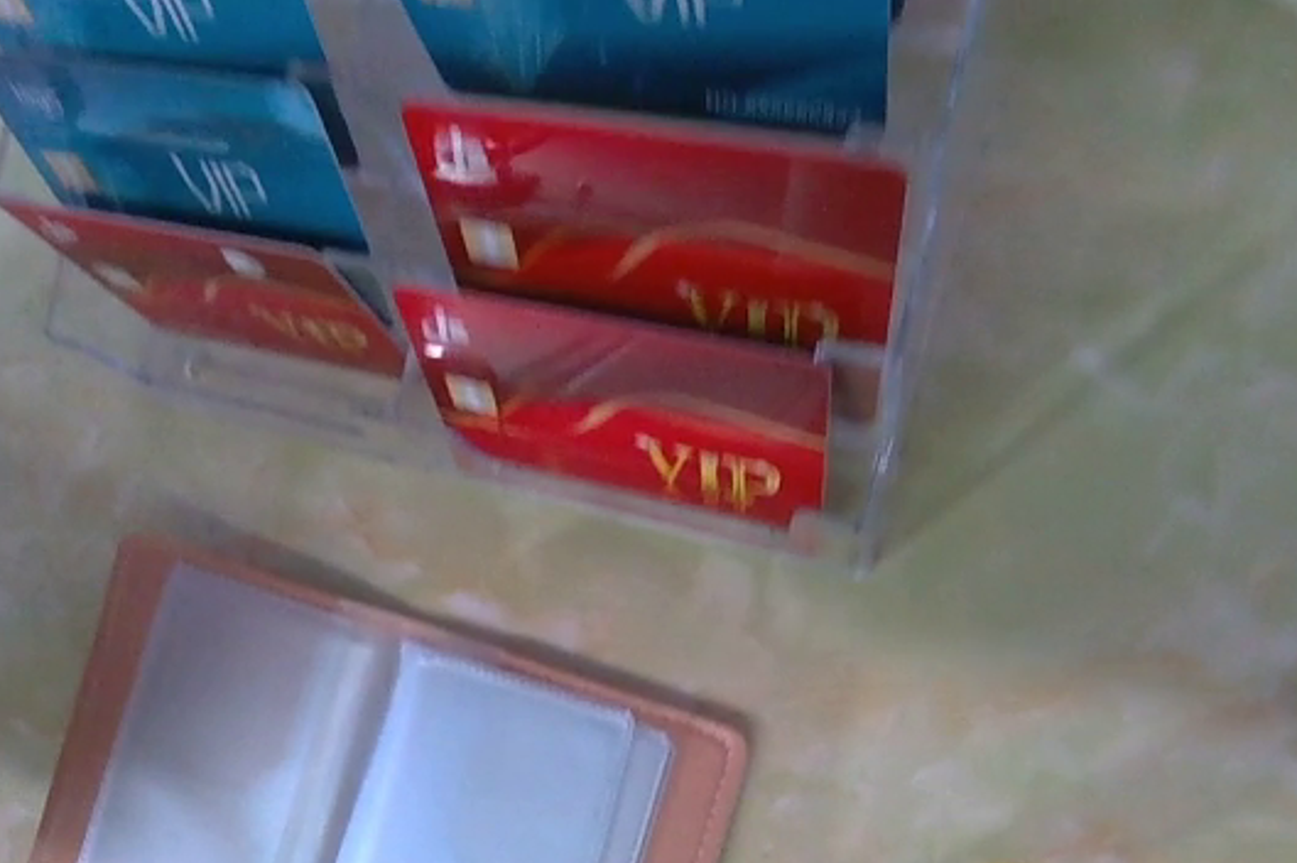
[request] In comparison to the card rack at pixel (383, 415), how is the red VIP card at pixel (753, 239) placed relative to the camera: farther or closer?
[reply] Closer
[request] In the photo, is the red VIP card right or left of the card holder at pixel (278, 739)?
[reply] Right
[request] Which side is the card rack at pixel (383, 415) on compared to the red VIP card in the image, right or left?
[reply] Left
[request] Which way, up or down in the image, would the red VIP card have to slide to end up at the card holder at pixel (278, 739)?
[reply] Down
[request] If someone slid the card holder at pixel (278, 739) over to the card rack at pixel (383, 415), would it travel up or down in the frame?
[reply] Up
